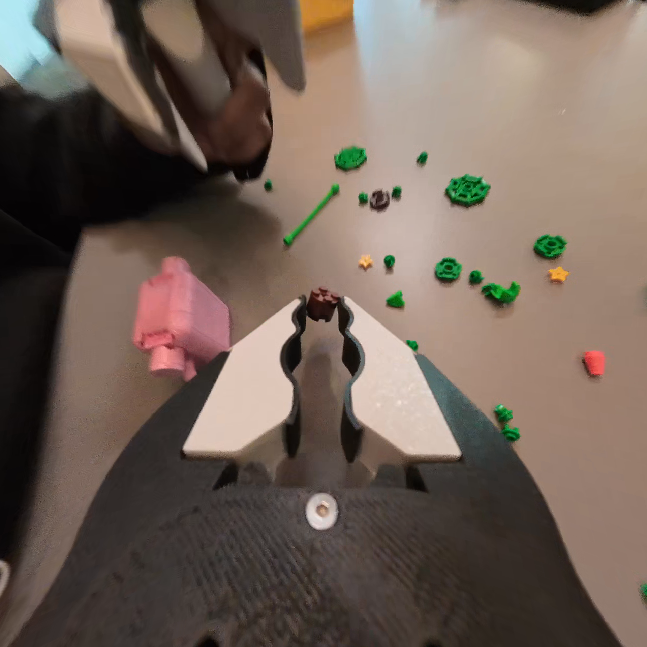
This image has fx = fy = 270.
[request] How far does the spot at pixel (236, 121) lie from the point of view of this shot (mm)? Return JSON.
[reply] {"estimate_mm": 164}
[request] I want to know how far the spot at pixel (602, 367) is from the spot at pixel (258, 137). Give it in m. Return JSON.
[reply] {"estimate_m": 0.238}
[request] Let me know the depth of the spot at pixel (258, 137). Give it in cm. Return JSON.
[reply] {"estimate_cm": 18.1}
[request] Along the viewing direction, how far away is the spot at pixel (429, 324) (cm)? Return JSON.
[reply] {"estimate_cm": 16.9}
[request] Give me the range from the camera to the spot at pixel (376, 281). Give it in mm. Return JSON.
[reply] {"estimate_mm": 189}
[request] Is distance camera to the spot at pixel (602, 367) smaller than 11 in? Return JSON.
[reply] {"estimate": true}
